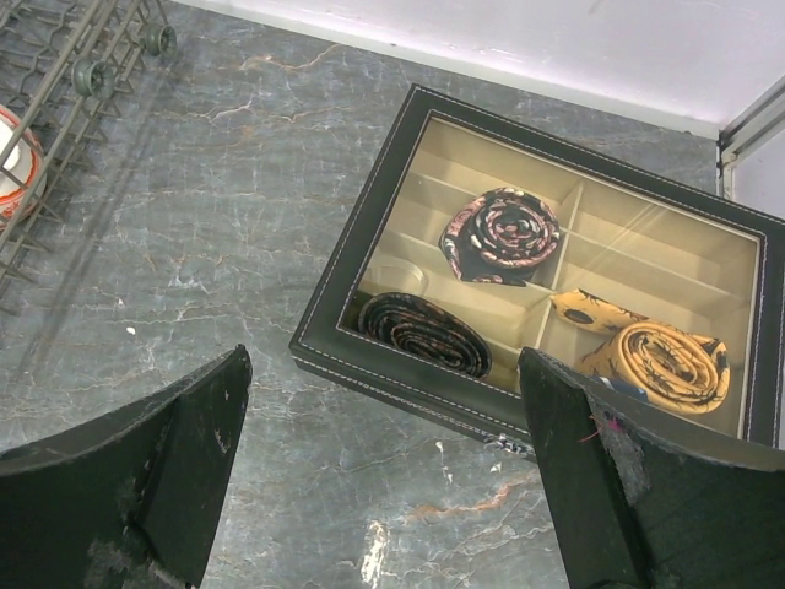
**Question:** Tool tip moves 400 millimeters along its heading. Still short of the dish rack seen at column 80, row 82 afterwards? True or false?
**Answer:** False

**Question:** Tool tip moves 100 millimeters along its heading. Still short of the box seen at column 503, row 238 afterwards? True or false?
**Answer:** True

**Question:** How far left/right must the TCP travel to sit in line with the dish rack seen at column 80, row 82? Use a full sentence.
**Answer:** Measured left/right from the fingertips, the dish rack seen at column 80, row 82 sits 242 millimeters left.

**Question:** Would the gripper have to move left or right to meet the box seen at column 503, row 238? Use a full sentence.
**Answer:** In the photo, the box seen at column 503, row 238 is found to the right of the gripper.

